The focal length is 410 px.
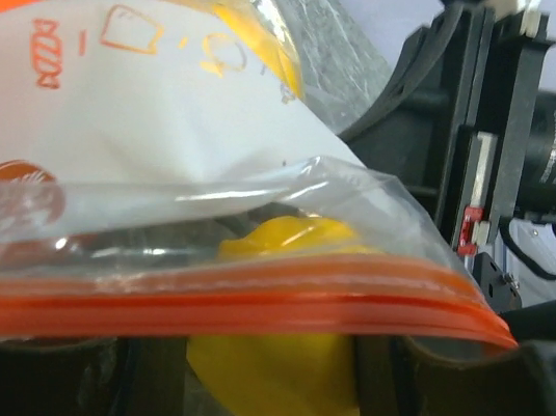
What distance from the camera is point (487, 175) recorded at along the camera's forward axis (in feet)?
0.508

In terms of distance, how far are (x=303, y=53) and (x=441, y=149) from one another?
205 millimetres

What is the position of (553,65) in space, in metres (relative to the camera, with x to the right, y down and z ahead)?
(0.297, -0.154, 0.424)

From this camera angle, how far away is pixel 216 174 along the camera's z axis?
4.72 inches

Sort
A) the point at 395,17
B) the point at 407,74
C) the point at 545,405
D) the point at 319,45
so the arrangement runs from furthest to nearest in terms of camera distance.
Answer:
1. the point at 395,17
2. the point at 319,45
3. the point at 407,74
4. the point at 545,405

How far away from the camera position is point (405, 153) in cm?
17.2

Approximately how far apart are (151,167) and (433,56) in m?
0.116

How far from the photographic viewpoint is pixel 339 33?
0.402m

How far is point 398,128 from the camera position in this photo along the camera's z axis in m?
0.171

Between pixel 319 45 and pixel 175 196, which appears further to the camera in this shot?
pixel 319 45

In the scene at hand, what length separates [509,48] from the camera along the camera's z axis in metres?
0.152

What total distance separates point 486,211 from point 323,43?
0.266 meters

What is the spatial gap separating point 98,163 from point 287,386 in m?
0.084

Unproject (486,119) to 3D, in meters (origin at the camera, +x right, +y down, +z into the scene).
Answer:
(0.084, -0.036, 0.160)

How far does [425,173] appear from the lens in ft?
0.562

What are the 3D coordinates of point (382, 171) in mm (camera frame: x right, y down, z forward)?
(45, -16, 172)

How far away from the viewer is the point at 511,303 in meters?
0.366

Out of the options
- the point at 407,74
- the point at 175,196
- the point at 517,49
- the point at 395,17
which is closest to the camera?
the point at 175,196

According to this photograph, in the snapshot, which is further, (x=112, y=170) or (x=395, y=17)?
(x=395, y=17)

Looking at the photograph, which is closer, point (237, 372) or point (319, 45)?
point (237, 372)

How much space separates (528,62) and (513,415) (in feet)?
0.484

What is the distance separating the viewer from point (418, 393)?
0.217 feet

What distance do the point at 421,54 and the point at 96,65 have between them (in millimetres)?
126
